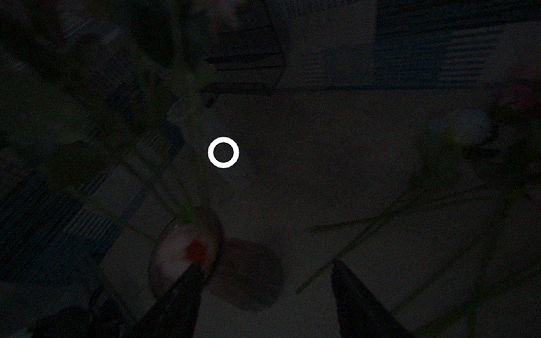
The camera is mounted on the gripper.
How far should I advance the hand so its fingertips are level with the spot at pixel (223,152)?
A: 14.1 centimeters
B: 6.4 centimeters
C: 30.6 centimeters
C: 30.6 centimeters

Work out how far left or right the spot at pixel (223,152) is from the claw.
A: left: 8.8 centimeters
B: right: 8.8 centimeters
A: left: 8.8 centimeters

